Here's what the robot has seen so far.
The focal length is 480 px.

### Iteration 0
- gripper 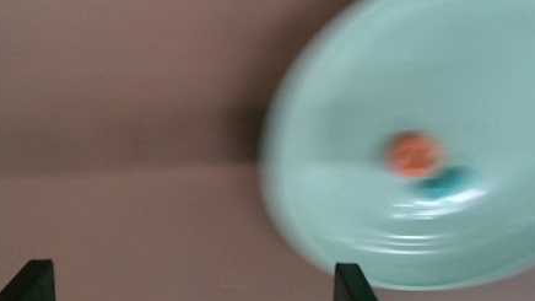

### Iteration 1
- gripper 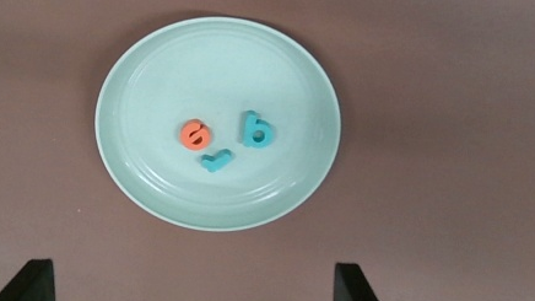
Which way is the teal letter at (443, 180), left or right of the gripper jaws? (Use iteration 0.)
Right.
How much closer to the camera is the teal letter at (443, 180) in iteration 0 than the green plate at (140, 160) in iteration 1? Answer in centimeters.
14.8cm.
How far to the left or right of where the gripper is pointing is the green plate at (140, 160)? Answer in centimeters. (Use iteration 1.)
Left: 6.6cm.
